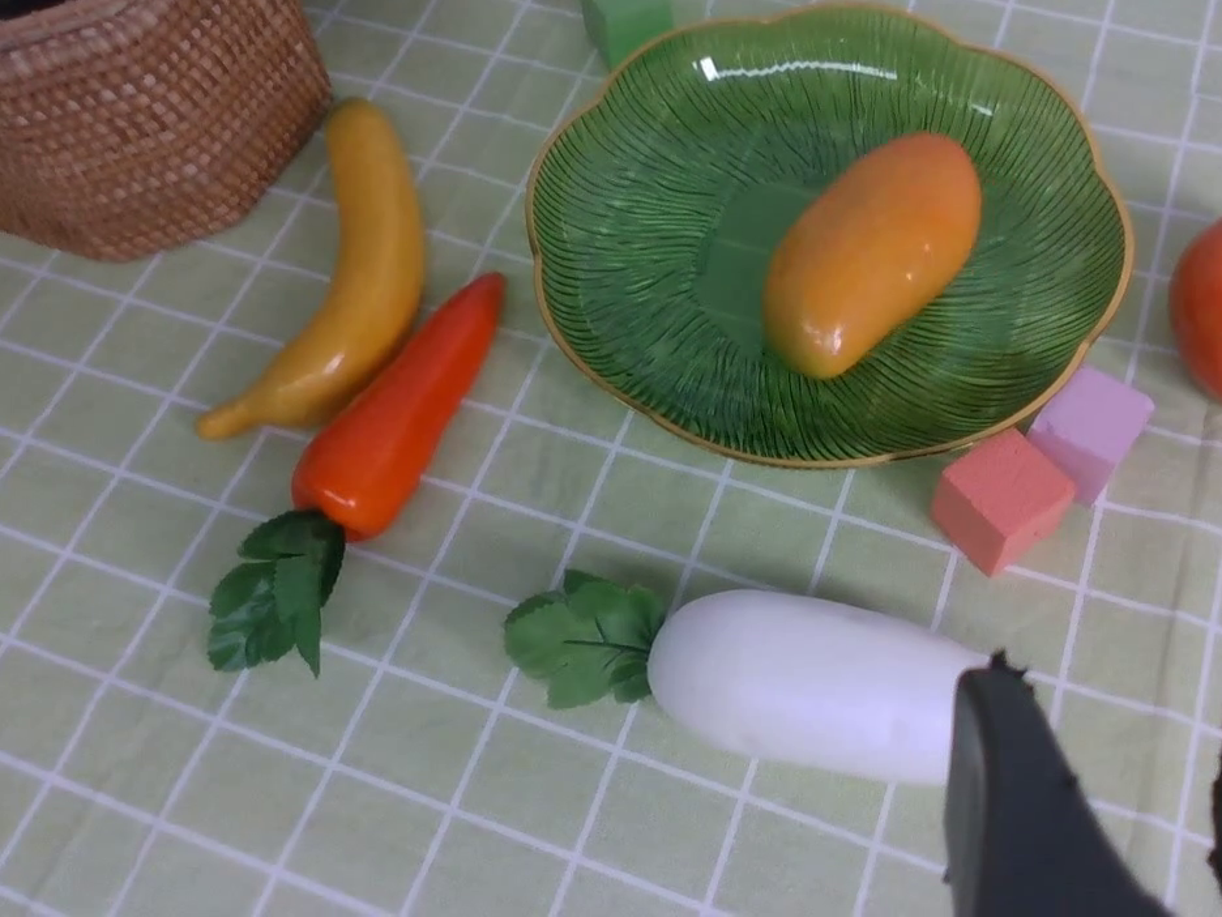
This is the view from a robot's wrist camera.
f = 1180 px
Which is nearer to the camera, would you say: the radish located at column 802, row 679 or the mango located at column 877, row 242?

the radish

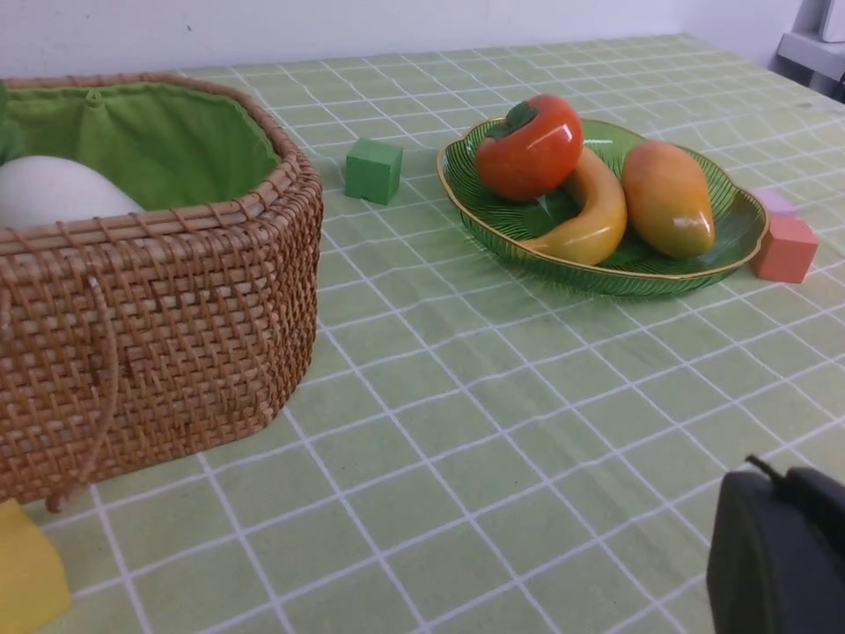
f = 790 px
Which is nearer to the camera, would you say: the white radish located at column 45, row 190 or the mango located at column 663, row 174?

the white radish

